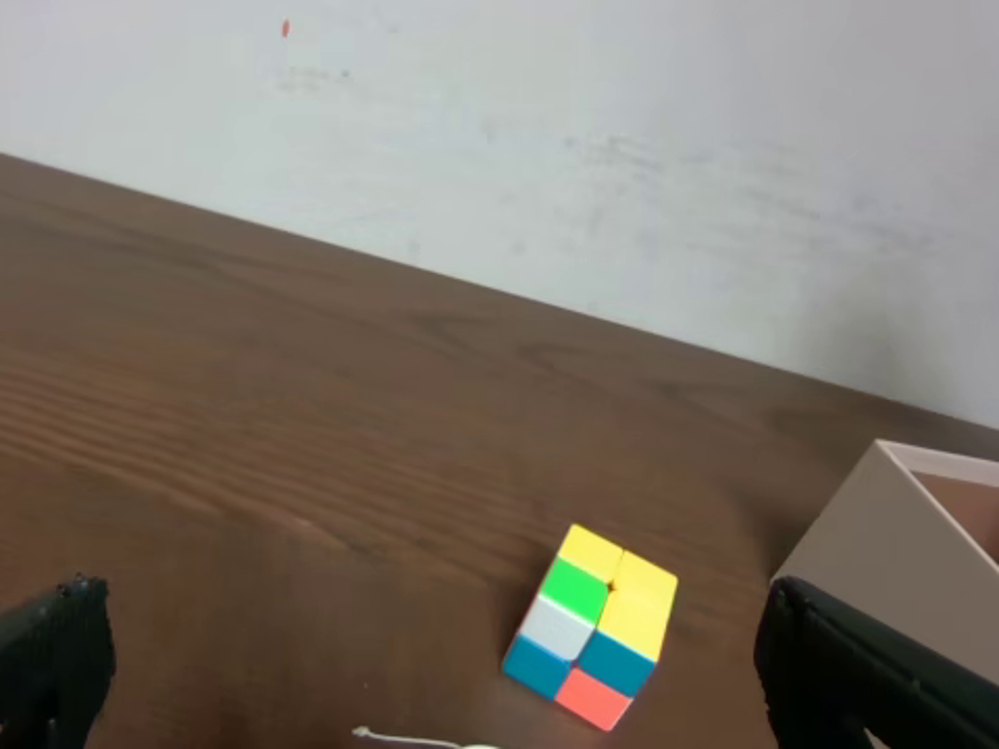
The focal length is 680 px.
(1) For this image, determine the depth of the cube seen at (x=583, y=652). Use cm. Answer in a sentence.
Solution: I'd say 26.0 cm.
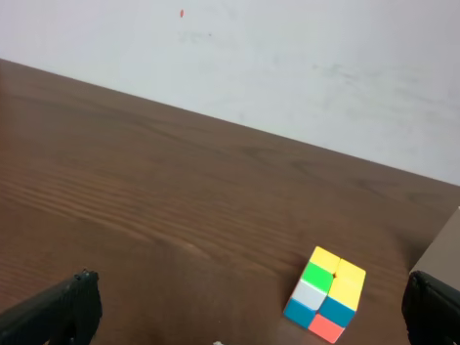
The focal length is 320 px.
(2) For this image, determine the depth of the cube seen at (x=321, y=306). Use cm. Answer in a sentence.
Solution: I'd say 26.0 cm.
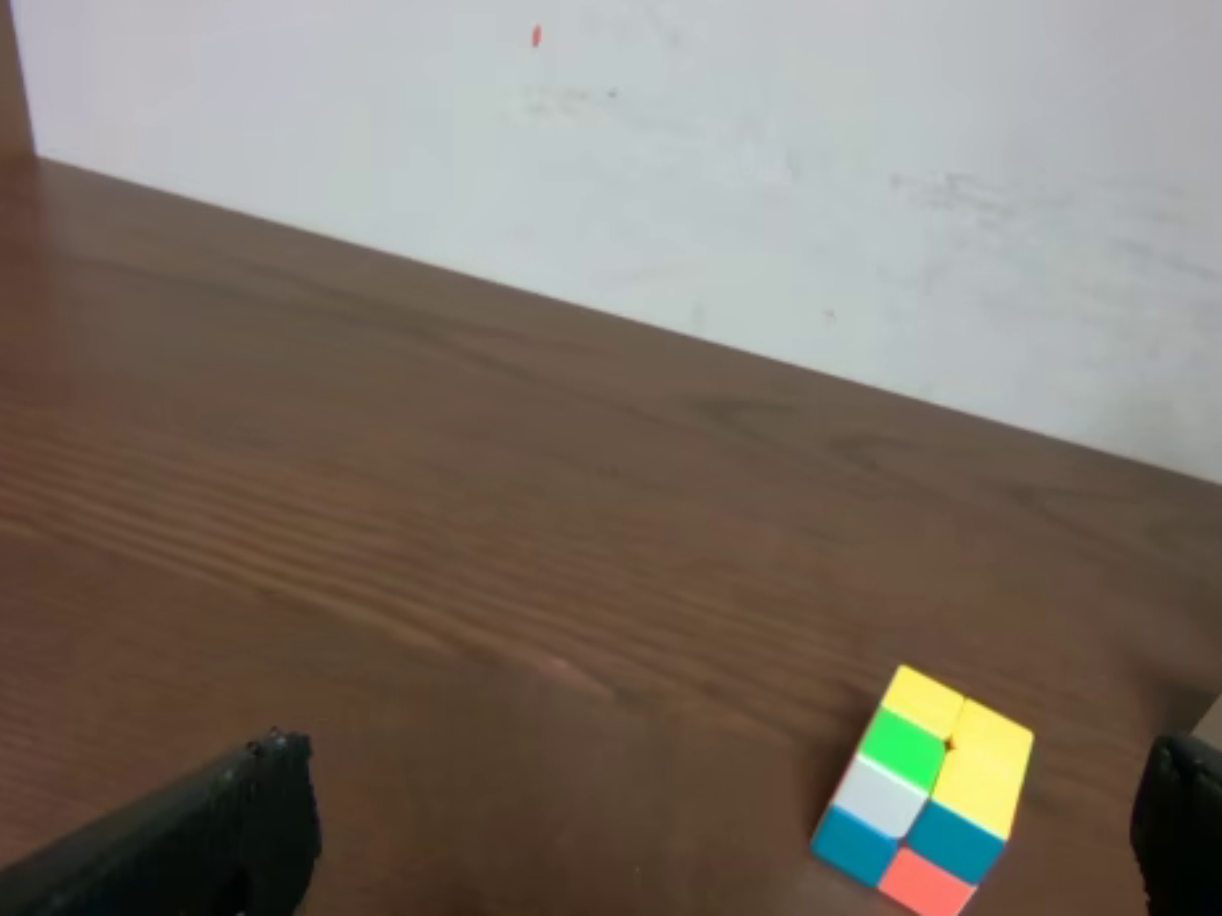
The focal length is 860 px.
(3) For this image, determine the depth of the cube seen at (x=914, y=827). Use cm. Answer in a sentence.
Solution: I'd say 26.0 cm.
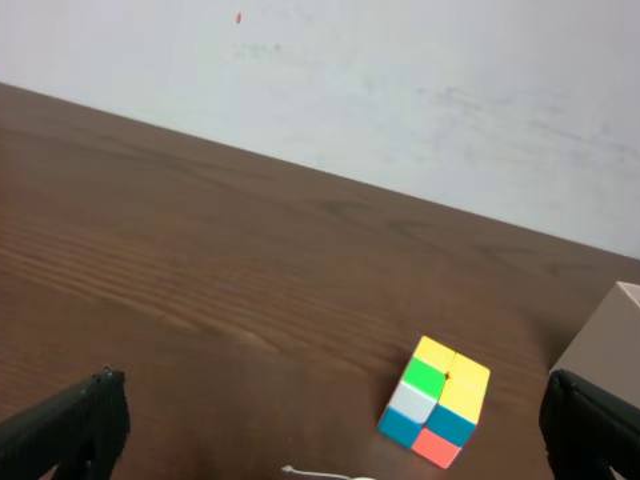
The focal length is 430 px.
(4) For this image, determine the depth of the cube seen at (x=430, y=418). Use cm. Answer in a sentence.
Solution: I'd say 26.0 cm.
